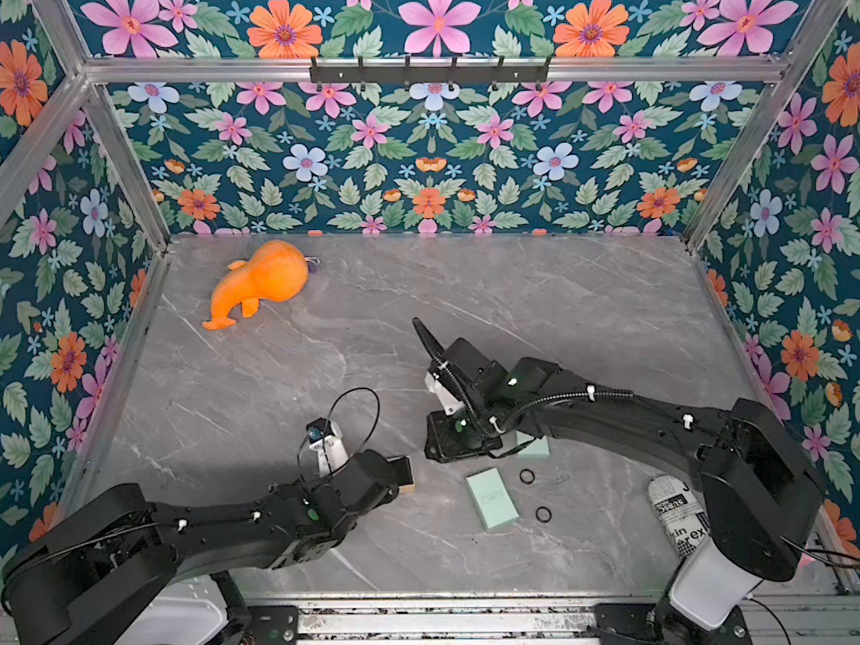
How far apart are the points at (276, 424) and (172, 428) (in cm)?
17.7
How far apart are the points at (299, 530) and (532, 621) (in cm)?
38.7
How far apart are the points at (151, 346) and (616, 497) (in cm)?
85.9
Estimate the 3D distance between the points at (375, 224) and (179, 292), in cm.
43.3
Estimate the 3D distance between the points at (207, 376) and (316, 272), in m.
0.29
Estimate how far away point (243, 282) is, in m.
1.07
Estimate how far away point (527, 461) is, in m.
0.92
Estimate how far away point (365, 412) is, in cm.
96.7
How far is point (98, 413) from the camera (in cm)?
102.4
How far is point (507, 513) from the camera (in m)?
0.84
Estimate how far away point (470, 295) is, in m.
1.13
